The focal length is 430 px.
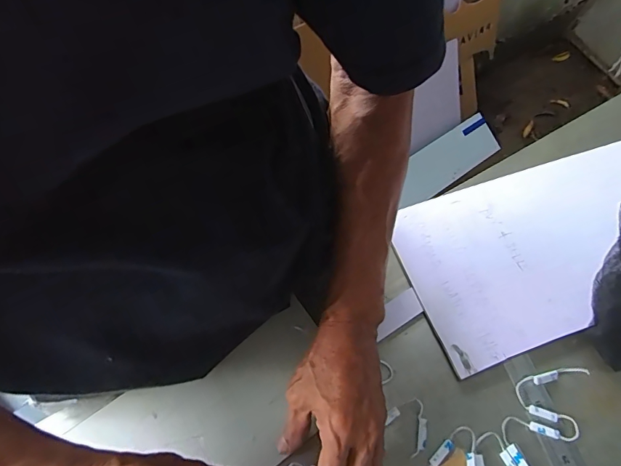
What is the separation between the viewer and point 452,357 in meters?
0.42

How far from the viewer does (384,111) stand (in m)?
0.35

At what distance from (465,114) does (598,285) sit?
1.21m

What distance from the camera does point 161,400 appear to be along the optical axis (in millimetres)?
429

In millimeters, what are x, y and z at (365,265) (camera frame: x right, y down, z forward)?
(47, 27, 363)

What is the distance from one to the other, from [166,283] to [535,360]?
36.3cm

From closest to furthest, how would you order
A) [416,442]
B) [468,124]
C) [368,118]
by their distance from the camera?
1. [368,118]
2. [416,442]
3. [468,124]

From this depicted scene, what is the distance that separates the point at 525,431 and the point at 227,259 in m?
0.33

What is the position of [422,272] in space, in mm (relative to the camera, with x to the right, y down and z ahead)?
(124, 44, 469)

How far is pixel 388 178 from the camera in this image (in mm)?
360

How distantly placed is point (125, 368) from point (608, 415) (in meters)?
0.43

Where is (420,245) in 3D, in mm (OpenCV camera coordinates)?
(126, 14, 485)

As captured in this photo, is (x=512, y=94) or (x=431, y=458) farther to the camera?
(x=512, y=94)

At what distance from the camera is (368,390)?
1.123ft

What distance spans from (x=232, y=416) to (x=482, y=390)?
243 mm

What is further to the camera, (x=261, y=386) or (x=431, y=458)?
(x=261, y=386)

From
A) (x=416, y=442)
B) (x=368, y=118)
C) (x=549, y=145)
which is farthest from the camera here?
(x=549, y=145)

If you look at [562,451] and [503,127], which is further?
[503,127]

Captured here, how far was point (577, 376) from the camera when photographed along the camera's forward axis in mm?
410

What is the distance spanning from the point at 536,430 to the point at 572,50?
1.82m

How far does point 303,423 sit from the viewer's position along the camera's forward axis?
373 millimetres

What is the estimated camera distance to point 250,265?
294 millimetres

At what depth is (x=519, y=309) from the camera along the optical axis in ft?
1.44
